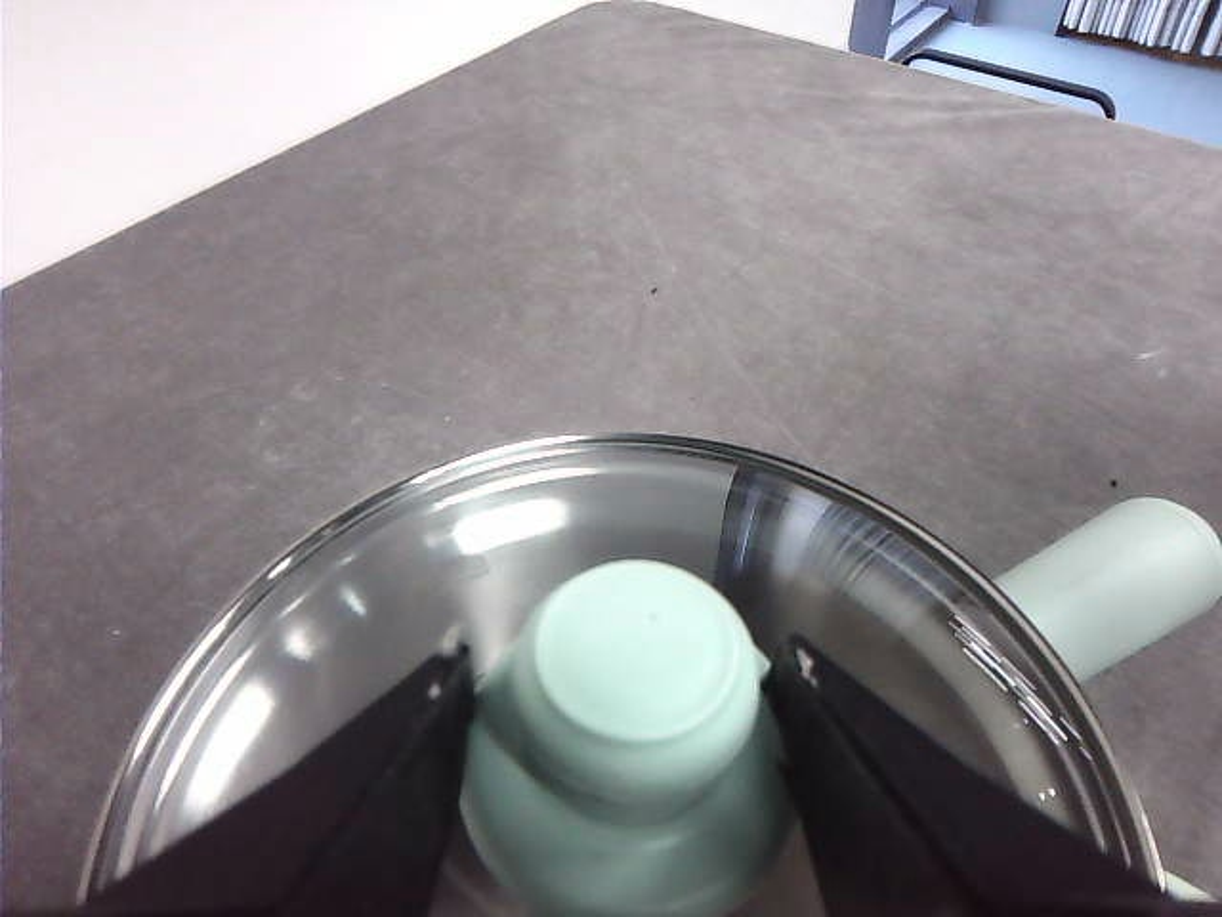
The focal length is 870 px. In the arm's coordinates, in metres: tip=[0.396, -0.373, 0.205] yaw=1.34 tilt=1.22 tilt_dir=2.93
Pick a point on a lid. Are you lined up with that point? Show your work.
Lid: pixel (464, 545)
Going straight down, the gripper lands at: (632, 668)
Gap right in the picture ≈ -0.035 m
Gap up in the picture ≈ 0.050 m
Picture right, in the arm's axes = (cos(yaw), sin(yaw)) = (cos(1.34), sin(1.34)) = (0.229, 0.973)
Picture up, in the arm's axes = (-sin(yaw), cos(yaw)) = (-0.973, 0.229)
Move = gap right × picture right + gap up × picture up = -0.035 × (0.229, 0.973) + 0.050 × (-0.973, 0.229) = (-0.057, -0.023) m
Goal = tip + move = (0.396, -0.373) + (-0.057, -0.023) = (0.339, -0.396) m
Distance to move = √((-0.057)² + (-0.023)²) = 0.061 m
Lined up (within 0.02 m)? 0.061 ≥ 0.02, so no
